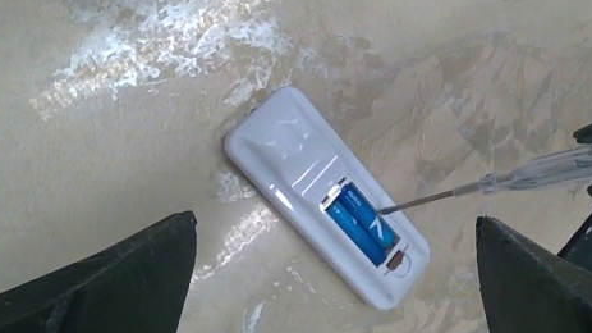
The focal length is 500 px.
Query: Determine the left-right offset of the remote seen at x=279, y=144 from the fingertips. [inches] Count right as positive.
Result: -1.2
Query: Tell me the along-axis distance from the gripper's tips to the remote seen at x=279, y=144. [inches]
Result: 3.2
